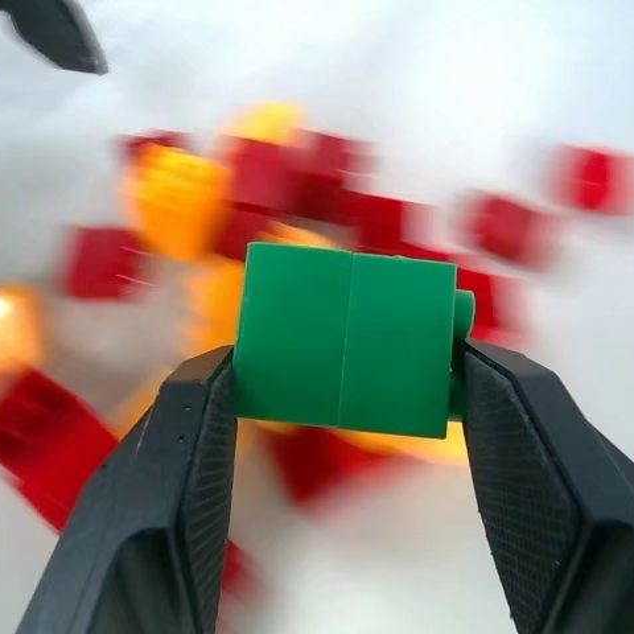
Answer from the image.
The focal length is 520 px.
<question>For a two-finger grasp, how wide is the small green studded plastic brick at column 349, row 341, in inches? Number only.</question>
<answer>1.5</answer>
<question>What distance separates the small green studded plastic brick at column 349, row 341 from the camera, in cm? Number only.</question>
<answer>9.2</answer>
